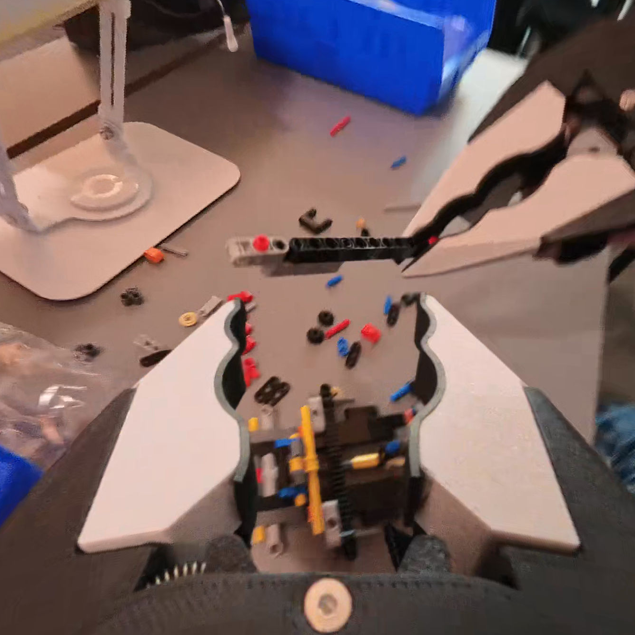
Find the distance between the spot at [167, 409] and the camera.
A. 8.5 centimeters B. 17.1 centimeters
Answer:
A
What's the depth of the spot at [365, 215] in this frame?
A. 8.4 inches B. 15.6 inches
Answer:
B
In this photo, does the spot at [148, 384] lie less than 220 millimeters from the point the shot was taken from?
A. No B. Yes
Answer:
B
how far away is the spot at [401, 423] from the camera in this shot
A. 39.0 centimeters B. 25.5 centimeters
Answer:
B
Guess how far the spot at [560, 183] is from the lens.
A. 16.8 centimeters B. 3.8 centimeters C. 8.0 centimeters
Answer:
A
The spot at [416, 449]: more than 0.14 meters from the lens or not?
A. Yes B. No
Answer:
B
